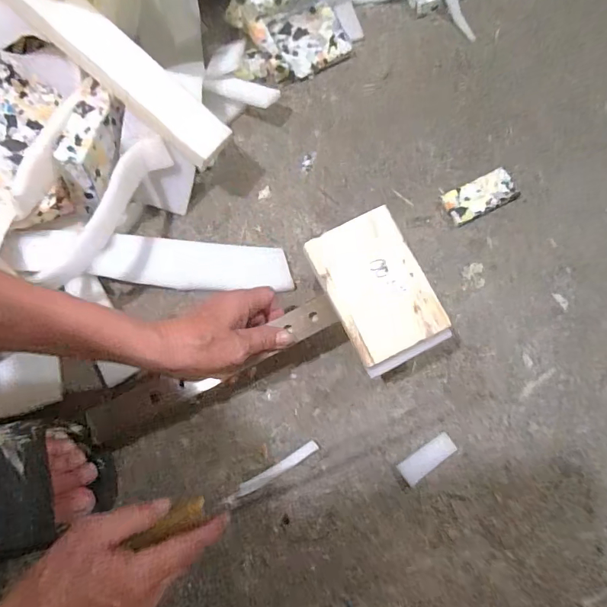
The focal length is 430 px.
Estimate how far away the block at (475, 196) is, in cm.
53.4
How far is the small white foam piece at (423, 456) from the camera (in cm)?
44.7
